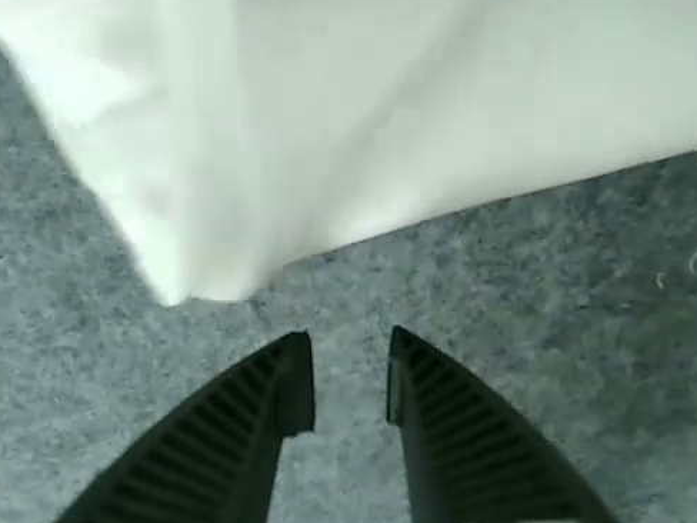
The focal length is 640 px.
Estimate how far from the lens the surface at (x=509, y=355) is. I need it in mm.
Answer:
It's about 174 millimetres away.
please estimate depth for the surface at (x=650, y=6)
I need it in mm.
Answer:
Around 122 millimetres.
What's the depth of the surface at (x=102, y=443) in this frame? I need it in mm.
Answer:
Roughly 181 millimetres.
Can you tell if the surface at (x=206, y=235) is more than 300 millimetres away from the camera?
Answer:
no
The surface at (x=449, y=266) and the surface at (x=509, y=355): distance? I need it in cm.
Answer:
roughly 3.6 centimetres
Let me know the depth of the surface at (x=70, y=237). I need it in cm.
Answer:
Maybe 14.1 centimetres.
